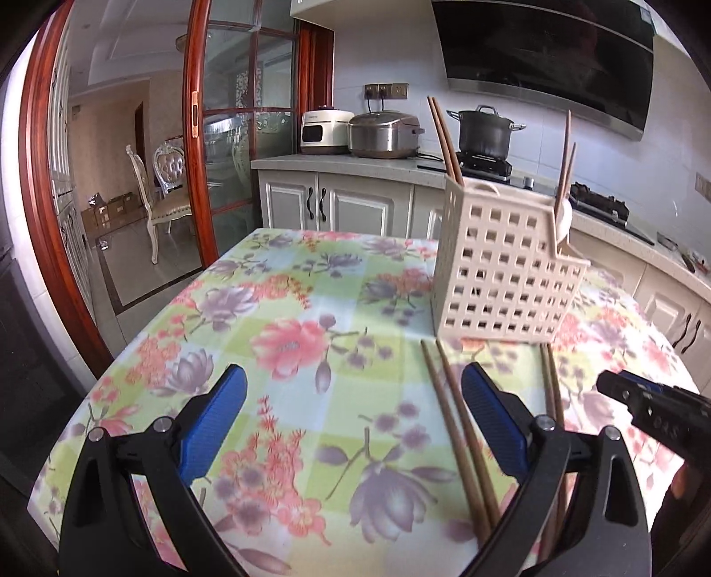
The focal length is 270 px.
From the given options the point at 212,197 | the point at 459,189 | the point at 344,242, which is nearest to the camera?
the point at 459,189

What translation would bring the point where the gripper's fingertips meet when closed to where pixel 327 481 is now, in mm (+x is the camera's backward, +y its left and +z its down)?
(-15, 17, 87)

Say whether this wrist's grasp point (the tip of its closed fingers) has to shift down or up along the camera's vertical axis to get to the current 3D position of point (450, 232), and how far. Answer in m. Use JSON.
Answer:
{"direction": "up", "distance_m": 0.088}

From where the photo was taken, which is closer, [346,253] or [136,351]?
[136,351]

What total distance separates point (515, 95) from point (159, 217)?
2536 millimetres

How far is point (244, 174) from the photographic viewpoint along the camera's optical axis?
1277 mm

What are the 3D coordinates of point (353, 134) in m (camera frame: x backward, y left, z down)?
(-0.995, 0.002, -0.649)

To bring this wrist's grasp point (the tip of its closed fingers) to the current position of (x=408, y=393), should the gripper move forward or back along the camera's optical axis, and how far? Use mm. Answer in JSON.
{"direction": "forward", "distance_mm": 79}

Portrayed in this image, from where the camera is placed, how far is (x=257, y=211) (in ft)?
4.754

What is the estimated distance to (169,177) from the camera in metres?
2.434

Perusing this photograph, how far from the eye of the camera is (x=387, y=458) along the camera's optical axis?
16.0 centimetres

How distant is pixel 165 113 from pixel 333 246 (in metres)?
4.734

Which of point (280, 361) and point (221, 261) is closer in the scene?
point (280, 361)

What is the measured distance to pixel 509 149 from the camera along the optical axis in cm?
96.3

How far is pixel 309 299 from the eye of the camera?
1.049 feet

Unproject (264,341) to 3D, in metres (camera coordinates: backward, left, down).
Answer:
(-0.257, 0.089, 0.048)

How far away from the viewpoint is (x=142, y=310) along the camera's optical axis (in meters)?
1.443

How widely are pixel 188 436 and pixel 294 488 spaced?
0.114m

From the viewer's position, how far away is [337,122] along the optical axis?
106.3cm

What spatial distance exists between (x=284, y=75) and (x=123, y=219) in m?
4.192

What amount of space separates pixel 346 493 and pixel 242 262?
358mm

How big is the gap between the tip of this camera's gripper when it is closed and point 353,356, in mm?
116

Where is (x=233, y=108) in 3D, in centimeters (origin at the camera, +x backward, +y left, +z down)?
(-102.9, 59.5, -90.3)

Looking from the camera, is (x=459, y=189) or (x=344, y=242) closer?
(x=459, y=189)

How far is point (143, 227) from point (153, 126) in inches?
72.92

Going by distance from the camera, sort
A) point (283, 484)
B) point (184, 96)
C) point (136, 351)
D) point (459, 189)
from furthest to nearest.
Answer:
point (184, 96), point (136, 351), point (459, 189), point (283, 484)

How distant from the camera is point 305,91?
127.3 cm
